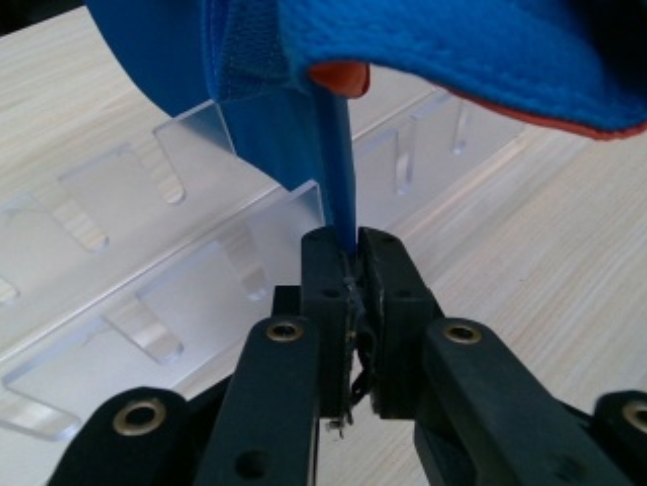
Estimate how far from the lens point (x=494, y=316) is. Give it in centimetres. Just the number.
19.0

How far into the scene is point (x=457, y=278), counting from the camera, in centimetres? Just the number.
20.3

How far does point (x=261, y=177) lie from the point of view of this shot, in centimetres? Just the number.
22.4

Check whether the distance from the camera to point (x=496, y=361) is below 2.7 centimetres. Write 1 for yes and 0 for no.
0

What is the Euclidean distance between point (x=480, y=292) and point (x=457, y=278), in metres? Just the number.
0.011

